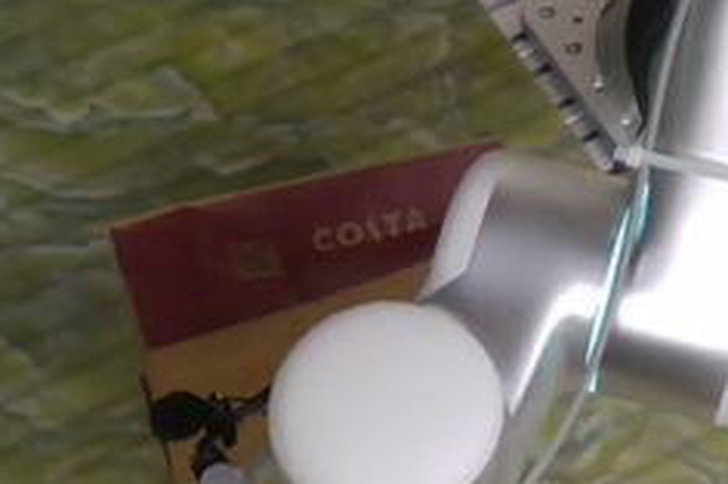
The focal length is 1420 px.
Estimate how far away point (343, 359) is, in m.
0.54
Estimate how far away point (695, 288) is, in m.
0.60
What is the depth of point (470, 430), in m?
0.53
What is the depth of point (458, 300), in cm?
54.9
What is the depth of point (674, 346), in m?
0.61
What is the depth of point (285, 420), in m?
0.53
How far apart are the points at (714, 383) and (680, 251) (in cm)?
6.1
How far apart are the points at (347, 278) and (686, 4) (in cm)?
17.8
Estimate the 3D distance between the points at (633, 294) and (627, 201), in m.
0.04
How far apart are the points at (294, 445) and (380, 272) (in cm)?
7.6
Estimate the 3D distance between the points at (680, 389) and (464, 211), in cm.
12.3
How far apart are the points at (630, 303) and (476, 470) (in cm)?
11.2
